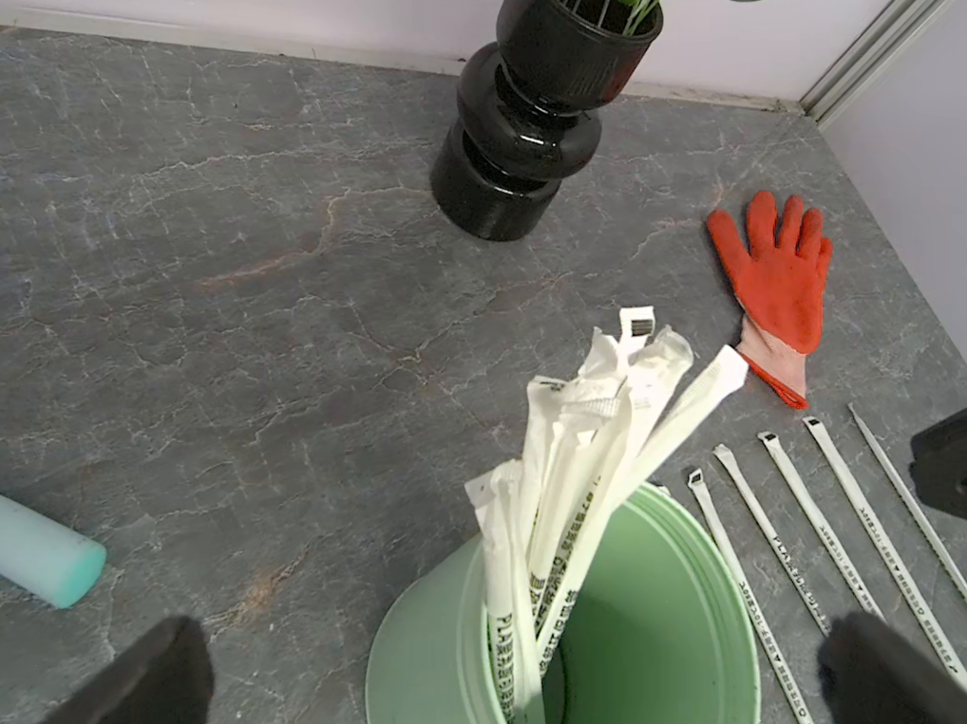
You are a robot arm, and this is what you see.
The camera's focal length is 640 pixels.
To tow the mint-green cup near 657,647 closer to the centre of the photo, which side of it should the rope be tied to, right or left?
left
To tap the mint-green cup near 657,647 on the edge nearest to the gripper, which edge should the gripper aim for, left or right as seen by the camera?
left
